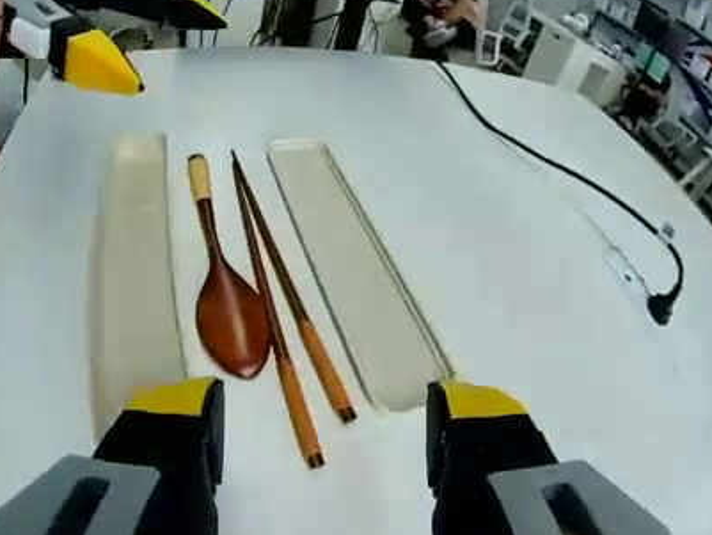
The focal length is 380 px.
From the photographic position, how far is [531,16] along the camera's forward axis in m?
2.498

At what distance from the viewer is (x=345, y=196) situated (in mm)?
292

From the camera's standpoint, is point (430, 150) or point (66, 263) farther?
point (430, 150)

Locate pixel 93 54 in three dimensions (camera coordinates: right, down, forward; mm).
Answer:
(-129, -100, 129)

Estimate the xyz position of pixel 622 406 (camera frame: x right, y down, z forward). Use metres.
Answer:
(0.211, 0.118, 0.230)

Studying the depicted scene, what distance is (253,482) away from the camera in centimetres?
15.4

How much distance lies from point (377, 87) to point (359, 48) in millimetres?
281

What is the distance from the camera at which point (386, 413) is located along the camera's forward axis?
0.635 feet

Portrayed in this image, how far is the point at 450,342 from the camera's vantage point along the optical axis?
0.234 m

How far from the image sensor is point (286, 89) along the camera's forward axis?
384 mm

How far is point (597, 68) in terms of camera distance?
2468 millimetres

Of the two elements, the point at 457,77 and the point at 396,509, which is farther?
the point at 457,77

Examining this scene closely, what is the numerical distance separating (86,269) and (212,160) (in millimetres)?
137

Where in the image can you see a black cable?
[572,175]

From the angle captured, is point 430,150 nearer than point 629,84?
Yes

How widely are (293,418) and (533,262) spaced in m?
0.237

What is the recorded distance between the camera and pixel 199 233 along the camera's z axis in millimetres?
233

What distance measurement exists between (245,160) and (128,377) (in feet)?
0.644

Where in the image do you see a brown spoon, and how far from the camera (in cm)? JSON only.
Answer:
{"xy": [226, 295], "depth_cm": 20.1}
